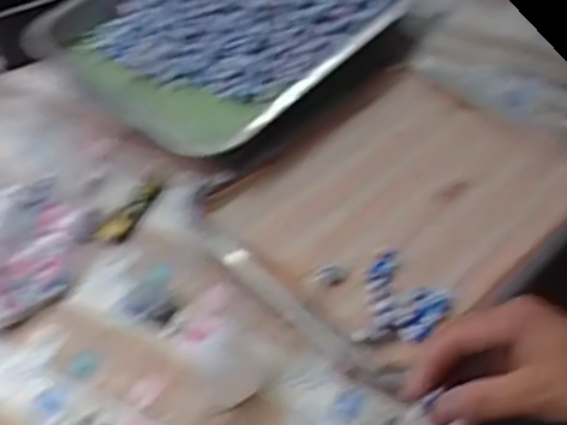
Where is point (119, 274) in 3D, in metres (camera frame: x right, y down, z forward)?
(-0.131, 0.049, 0.624)

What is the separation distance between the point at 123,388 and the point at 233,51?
13.06 inches

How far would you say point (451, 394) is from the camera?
44.1 centimetres

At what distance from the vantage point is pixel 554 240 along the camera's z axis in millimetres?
617

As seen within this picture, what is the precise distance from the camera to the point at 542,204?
66.0 cm

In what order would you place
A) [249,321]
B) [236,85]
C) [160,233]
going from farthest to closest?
[236,85]
[160,233]
[249,321]

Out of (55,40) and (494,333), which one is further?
(55,40)

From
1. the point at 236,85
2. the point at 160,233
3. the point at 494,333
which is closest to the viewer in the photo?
the point at 494,333

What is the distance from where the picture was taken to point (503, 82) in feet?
2.45

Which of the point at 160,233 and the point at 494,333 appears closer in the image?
the point at 494,333

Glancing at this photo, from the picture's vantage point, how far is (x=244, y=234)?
641 millimetres

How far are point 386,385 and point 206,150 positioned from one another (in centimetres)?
24.5

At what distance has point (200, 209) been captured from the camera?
2.119 ft

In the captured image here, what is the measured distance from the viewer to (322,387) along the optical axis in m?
0.55

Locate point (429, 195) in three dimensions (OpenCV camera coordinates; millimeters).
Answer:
(127, -15, 668)

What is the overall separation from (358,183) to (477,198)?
4.15 inches

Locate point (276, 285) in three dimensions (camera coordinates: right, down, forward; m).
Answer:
(-0.005, 0.055, 0.586)

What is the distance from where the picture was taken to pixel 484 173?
0.69 meters

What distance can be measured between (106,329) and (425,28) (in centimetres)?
42.8

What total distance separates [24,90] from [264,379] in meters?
0.36

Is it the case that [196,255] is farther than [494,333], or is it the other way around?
[196,255]

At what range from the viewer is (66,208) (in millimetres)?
647

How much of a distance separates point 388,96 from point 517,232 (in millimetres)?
175
